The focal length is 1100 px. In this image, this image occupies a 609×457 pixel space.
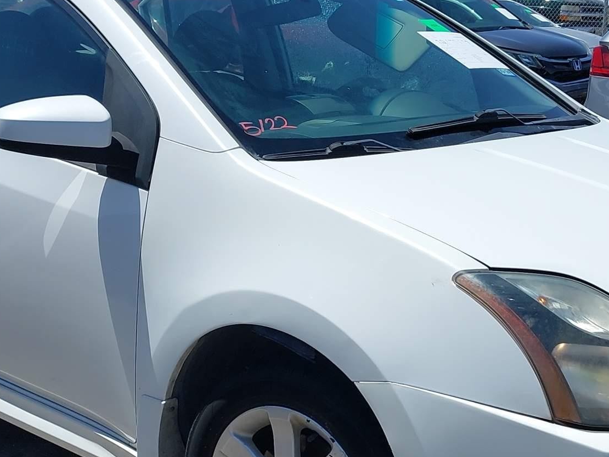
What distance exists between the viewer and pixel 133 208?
2.83 m

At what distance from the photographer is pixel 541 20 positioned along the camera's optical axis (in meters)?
12.3

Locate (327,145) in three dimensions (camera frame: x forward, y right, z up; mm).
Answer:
(2843, 59, 214)

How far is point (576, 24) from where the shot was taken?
16.1 m

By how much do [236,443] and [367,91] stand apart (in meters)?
1.15

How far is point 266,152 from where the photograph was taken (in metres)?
2.74

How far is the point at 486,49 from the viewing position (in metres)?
3.89

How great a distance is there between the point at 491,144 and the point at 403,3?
100cm

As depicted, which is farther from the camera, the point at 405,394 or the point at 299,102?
the point at 299,102

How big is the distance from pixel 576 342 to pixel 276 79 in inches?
50.7

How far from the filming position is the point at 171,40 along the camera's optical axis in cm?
304

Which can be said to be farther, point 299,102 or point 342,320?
point 299,102

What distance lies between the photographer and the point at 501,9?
1185 cm

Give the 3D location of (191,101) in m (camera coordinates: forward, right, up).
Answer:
(2.83, -0.29, 0.32)

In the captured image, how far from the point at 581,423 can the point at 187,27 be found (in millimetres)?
1623

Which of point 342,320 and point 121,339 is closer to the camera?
point 342,320

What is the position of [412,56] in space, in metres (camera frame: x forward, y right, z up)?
(3.52, 0.34, 0.55)

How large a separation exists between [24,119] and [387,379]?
114 cm

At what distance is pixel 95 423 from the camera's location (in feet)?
9.95

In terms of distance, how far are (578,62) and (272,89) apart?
809 centimetres

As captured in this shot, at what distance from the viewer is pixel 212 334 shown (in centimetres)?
264
